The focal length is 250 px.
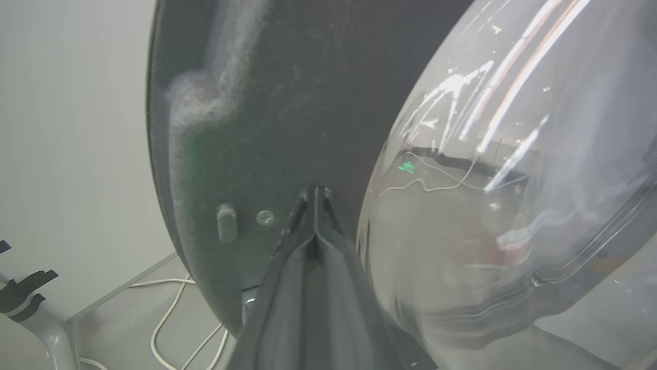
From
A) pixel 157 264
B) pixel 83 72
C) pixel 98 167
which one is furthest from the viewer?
pixel 157 264

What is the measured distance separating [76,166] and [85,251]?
215 millimetres

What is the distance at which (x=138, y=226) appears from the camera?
0.654 metres

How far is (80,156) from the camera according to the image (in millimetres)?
488

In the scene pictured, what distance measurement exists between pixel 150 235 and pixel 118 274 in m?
0.124

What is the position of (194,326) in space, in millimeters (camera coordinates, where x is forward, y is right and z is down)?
(621, -334, 380)

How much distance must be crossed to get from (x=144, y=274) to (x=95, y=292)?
12.5 centimetres

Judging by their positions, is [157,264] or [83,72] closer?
[83,72]

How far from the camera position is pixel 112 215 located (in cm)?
58.6

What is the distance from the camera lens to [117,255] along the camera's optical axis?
24.96 inches

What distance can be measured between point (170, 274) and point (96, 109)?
0.519 meters

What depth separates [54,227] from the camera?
49.2 cm

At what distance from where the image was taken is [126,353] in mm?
565

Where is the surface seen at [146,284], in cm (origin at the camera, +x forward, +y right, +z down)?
(73.2, -53.9, 32.5)

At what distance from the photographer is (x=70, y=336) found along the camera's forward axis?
542 mm

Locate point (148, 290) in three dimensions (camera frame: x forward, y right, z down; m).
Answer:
(0.714, -0.520, 0.333)

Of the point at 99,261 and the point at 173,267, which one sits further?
the point at 173,267

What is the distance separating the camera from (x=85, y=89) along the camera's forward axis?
1.475 ft

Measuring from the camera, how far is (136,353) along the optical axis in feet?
1.850

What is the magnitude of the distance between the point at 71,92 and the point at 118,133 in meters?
0.110

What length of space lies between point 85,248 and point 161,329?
26.9 centimetres

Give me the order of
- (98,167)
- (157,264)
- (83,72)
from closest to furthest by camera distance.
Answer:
(83,72)
(98,167)
(157,264)

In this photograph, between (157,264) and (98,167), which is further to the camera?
(157,264)
